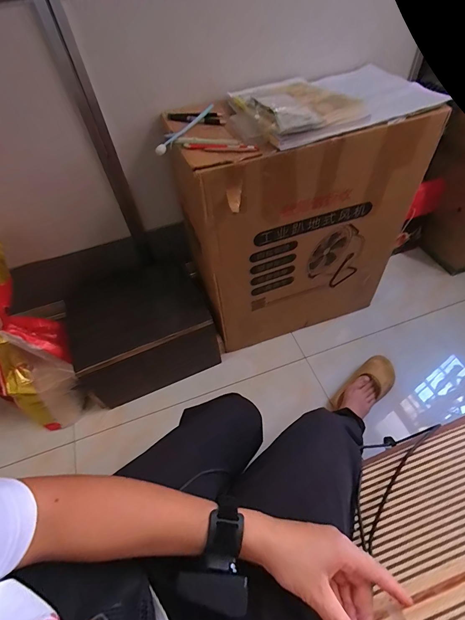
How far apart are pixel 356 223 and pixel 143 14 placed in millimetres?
697

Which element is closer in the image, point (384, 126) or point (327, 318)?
point (384, 126)

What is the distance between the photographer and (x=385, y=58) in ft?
2.90

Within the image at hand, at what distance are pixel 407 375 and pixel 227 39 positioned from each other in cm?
112.9

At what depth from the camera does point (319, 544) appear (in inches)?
12.99

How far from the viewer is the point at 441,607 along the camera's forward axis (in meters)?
0.39

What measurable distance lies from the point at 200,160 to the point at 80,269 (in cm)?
66.8

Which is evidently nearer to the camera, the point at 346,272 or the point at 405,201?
the point at 405,201

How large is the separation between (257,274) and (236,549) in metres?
0.67

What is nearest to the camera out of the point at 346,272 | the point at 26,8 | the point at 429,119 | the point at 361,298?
the point at 26,8

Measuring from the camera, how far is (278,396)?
1.05 m

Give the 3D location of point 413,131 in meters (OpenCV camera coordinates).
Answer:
(0.401, -0.394, 0.710)

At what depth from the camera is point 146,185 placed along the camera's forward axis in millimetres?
1090

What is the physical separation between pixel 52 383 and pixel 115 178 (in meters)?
0.66

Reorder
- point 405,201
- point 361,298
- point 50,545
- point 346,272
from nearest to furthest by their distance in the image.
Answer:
point 50,545, point 405,201, point 346,272, point 361,298

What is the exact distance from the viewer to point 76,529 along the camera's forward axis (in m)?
0.30

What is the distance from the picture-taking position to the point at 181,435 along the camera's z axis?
0.56 metres

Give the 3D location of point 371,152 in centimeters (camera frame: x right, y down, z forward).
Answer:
(30.8, -35.1, 71.3)

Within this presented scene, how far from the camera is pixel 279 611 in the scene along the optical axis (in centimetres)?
32.6

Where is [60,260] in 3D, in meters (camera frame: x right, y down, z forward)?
(-0.560, -0.160, 1.046)

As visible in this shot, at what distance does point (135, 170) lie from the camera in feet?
3.22

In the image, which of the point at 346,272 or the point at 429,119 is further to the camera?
the point at 346,272

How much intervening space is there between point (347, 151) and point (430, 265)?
0.99m
